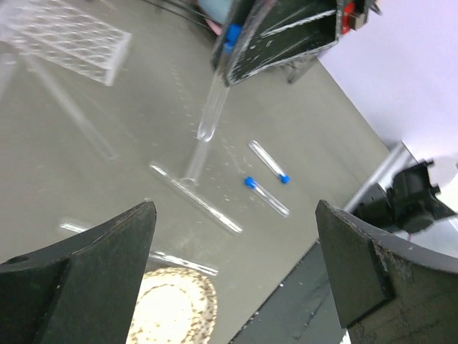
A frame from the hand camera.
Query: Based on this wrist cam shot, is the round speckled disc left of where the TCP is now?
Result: yep
